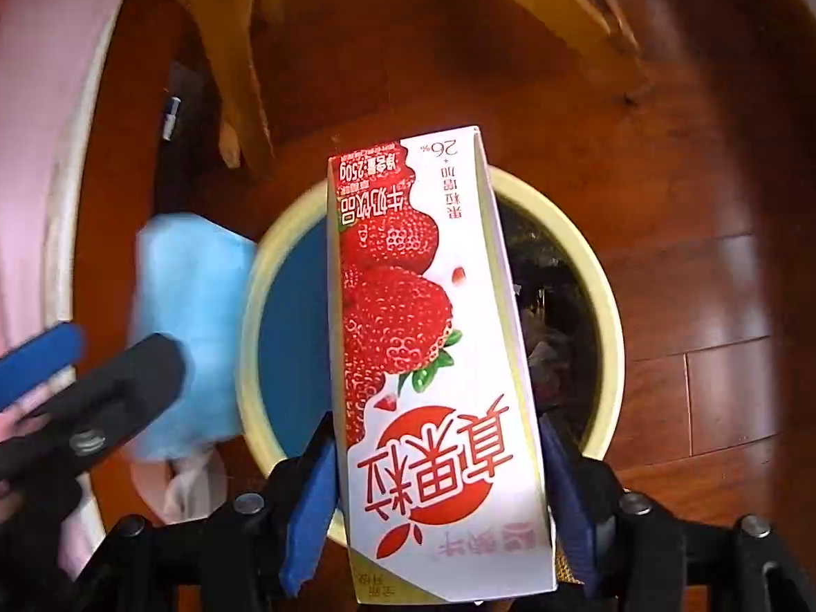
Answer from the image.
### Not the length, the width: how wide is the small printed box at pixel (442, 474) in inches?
1.9

